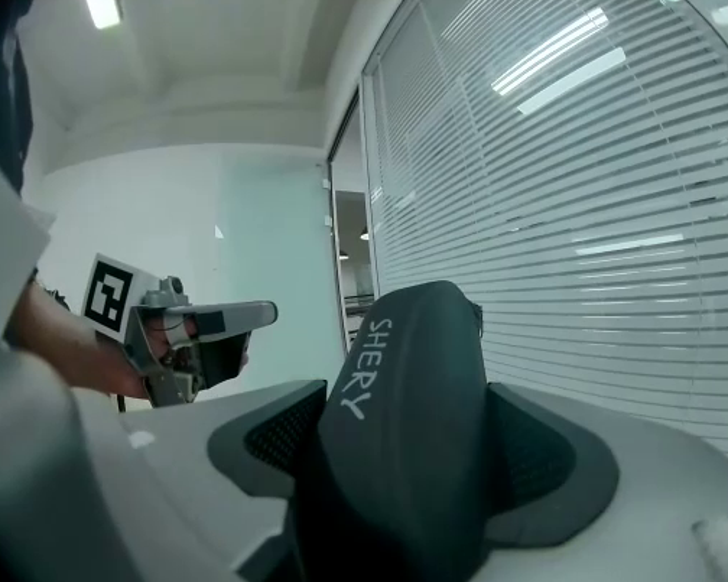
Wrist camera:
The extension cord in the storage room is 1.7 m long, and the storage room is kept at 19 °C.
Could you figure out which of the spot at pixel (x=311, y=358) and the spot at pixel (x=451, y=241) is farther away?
spot at pixel (x=311, y=358)
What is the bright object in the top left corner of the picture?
A ceiling light
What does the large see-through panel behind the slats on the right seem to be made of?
Glass
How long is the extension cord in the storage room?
The extension cord in the storage room is 1.7 m long.
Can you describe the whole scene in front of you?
A dark object with the word SHERY on it is between dark gripper fingers in the foreground, above a pale surface. On the left, a person's arm reaches toward a hand-held device with a black and white square marker. Behind them are a pale wall, a doorway and a large window covered by horizontal blinds.
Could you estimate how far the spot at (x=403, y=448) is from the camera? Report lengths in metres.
0.06
